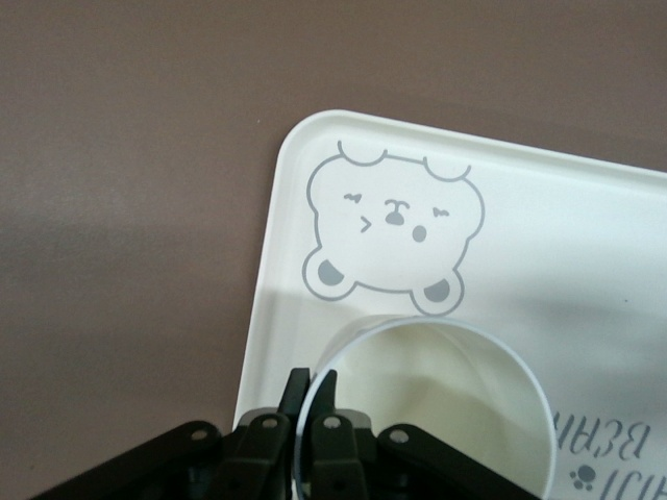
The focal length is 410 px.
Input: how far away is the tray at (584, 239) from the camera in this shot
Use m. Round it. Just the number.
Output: 0.24
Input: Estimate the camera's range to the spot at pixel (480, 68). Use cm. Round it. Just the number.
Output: 24
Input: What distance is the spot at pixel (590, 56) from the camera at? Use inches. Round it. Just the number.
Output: 9
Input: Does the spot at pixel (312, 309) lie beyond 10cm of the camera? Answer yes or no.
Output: yes
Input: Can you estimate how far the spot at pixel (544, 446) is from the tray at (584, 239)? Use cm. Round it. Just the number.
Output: 15
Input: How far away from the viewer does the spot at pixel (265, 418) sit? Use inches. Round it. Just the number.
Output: 5
